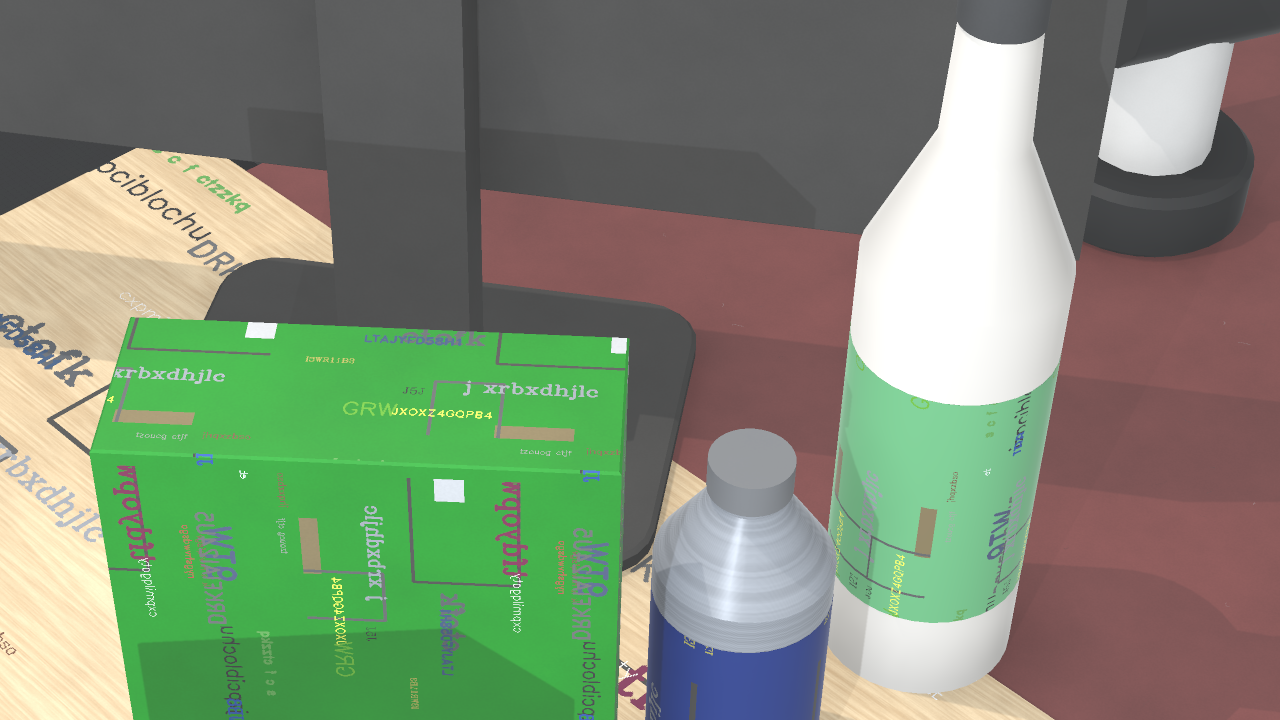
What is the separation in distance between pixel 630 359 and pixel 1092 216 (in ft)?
0.790

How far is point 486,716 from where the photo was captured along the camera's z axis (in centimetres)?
80.4

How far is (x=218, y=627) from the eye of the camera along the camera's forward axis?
0.780 metres

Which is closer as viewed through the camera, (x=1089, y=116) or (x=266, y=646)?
(x=266, y=646)

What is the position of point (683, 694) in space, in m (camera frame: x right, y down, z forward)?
(0.015, 0.118, 0.857)

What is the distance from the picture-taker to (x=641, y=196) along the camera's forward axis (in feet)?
3.133

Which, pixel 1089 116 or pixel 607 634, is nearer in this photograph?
pixel 607 634

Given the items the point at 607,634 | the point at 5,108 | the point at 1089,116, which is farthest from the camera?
the point at 5,108

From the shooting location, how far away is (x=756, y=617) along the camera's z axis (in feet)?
2.700

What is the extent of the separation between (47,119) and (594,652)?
0.354m

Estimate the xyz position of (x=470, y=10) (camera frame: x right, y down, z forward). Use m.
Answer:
(-0.063, -0.129, 0.897)

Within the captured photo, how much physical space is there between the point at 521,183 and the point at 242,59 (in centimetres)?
11.9

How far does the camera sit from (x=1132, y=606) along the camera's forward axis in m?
0.981

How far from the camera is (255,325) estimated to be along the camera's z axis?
0.778 meters

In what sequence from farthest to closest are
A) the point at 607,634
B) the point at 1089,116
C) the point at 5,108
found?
the point at 5,108 → the point at 1089,116 → the point at 607,634

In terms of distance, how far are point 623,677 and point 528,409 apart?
0.223 m

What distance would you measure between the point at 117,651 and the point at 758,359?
1.040ft

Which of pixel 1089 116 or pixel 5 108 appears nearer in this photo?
pixel 1089 116

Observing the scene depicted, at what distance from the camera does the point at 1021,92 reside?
78.8 cm

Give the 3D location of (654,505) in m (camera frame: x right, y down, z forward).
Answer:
(0.006, 0.060, 1.002)

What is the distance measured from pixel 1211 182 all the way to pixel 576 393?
19.40 inches

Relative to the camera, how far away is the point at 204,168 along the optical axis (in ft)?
3.897

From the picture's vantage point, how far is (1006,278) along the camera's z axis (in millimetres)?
816
